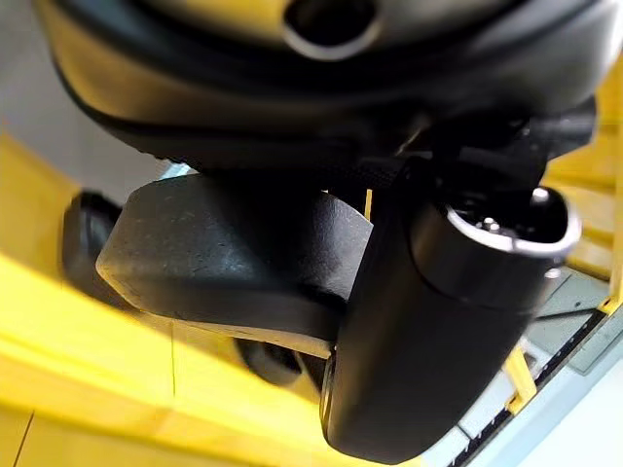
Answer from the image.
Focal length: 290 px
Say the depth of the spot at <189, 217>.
Around 3.7 in.
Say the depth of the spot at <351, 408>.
Around 3.4 in.
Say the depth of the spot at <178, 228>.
Around 3.7 in.
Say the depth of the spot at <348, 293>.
Around 3.4 in.
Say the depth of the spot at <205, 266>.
Around 3.4 in.
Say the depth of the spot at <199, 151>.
Around 2.5 in.
